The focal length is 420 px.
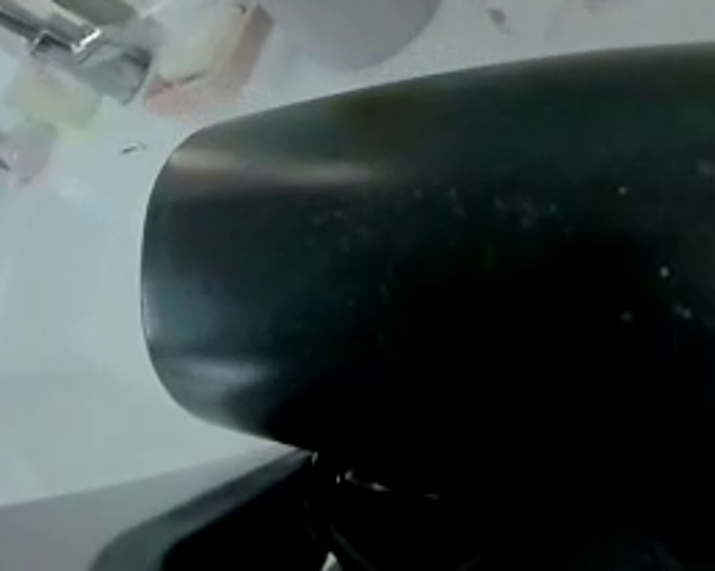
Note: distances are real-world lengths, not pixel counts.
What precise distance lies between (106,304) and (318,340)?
0.370 m

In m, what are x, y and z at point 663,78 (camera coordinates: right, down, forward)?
(0.050, -0.033, 0.052)

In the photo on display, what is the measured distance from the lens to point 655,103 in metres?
0.051

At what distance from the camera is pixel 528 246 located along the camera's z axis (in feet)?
0.190

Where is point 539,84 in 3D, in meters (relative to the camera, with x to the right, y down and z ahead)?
(0.031, -0.034, 0.061)

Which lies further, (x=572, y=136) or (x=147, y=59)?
(x=147, y=59)

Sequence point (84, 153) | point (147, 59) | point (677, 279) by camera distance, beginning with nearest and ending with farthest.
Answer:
point (677, 279)
point (147, 59)
point (84, 153)

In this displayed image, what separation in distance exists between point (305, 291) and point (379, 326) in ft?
0.048

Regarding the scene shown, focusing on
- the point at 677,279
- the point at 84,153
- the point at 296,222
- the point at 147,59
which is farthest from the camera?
the point at 84,153

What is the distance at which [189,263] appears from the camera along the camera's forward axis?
0.086 meters

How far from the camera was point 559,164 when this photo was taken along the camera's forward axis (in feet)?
0.183

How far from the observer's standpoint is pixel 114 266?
1.231 feet

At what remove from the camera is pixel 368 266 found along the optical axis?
0.069 metres

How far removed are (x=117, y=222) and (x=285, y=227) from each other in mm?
393

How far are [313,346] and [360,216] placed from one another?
25 millimetres

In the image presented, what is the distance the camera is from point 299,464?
9.1 centimetres

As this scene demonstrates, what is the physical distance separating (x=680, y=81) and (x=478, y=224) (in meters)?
0.042

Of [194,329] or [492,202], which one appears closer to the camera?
[492,202]

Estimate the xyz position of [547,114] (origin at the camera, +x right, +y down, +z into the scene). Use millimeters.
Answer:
(30, -27, 58)

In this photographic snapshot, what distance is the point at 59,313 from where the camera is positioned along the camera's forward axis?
1.394ft

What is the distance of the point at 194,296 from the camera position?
0.085 m
